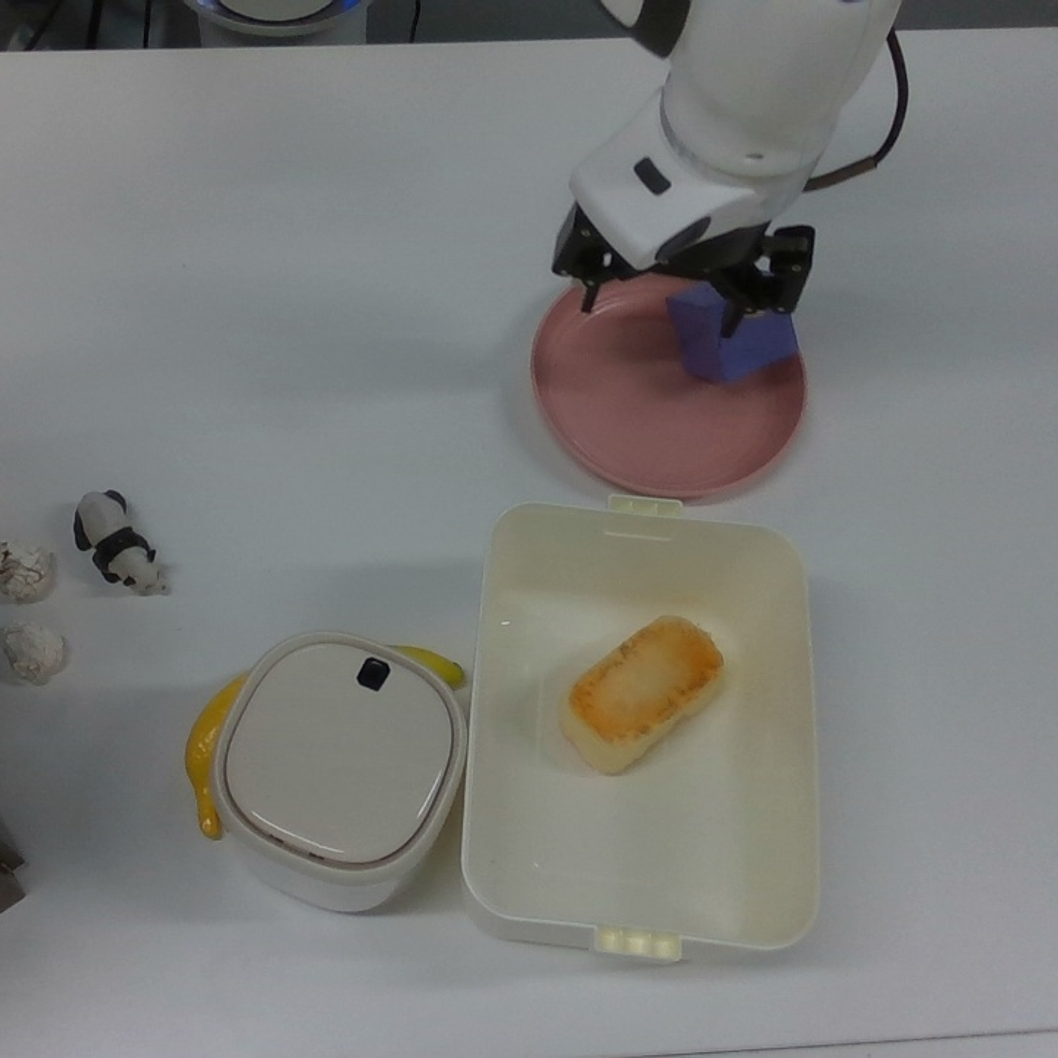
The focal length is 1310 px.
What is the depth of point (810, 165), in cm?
65.6
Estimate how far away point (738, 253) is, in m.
0.734
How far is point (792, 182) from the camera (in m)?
0.663
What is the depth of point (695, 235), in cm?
67.8
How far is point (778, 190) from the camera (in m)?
0.663
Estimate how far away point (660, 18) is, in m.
0.613
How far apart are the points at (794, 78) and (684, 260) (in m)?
0.170
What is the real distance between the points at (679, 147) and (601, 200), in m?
0.046
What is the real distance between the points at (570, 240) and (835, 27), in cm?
25.2
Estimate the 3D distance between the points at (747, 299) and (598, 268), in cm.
9.3
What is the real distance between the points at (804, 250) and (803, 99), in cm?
18.8
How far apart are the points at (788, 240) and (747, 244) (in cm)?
5.4
